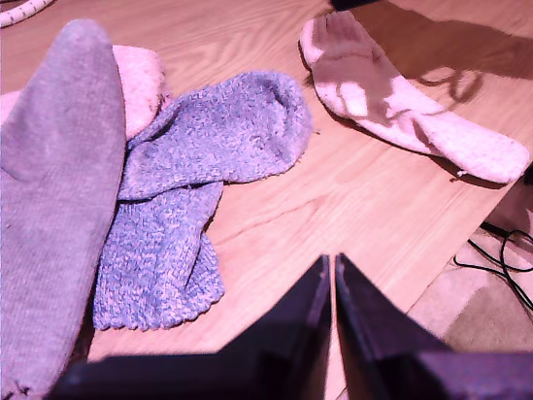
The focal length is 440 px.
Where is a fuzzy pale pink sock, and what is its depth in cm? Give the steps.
Pixel: (361, 86)
Opposite edges: (302, 32), (496, 182)
Size in pixels = √((496 - 302)² + (182 - 32)²) = 245 px
Real size ≈ 22.3 cm
Distance = focal length × real size / size in pixels = 440 × 22.3 / 245 = 40.0 cm
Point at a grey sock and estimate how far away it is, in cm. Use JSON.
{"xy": [240, 128], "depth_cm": 35.2}
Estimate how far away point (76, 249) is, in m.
0.24
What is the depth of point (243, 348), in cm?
8.0
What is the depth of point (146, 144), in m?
0.31
